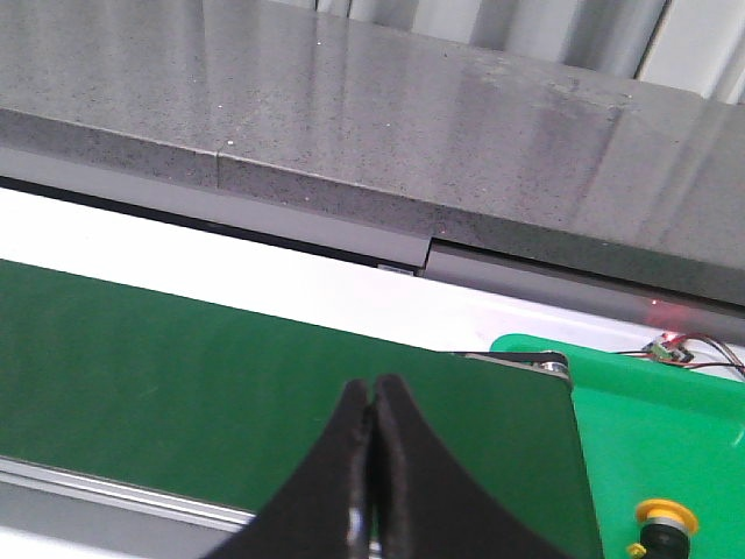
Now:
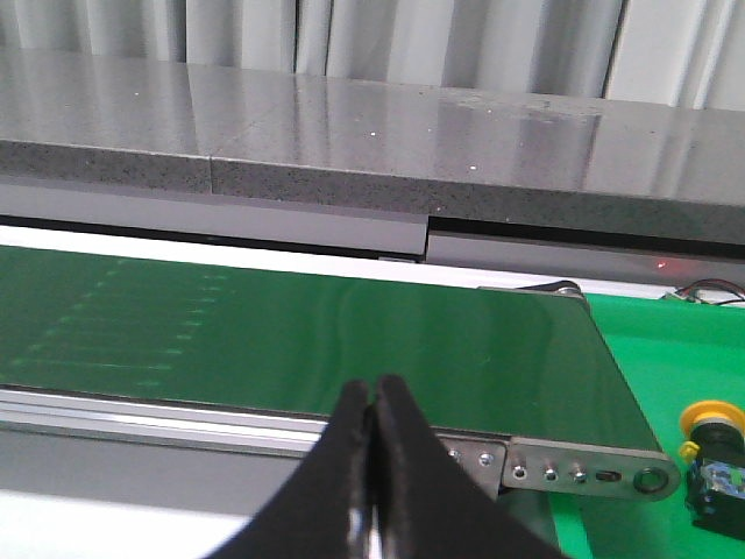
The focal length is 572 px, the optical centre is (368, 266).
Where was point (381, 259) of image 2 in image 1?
[380, 267]
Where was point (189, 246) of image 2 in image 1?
[190, 233]
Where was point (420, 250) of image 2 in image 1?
[420, 263]
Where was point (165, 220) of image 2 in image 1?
[168, 204]
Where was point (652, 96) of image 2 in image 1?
[687, 82]
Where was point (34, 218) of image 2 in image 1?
[35, 187]
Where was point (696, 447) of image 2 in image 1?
[643, 550]
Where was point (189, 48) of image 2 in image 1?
out of view
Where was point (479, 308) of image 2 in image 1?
[464, 384]
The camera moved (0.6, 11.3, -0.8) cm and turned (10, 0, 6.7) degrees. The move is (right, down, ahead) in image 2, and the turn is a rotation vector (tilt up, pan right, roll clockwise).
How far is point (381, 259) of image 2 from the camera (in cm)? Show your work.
Same point in image 1: (380, 267)
Lens distortion: small
Without the rotation = (380, 267) rotated by (-10, 0, -6.7) degrees = (386, 366)
Shift in y = 366 - 259 = 107 px
Pixels from centre = 366 - 266 = 100 px
Depth = (focal length * move down - pixels from centre * move ahead) / shift = (572 * 11.3 - 100 * (-0.8)) / 107 = (6463.6 - (-80)) / 107 = 6543.6 / 107 = 61.2 cm
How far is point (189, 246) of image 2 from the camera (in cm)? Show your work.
Same point in image 1: (190, 233)
Lens distortion: small
Without the rotation = (190, 233) rotated by (-10, 0, -6.7) degrees = (192, 354)
Shift in y = 354 - 246 = 108 px
Pixels from centre = 354 - 266 = 88 px
Depth = (focal length * move down - pixels from centre * move ahead) / shift = (572 * 11.3 - 88 * (-0.8)) / 108 = (6463.6 - (-70.4)) / 108 = 6534 / 108 = 60.5 cm
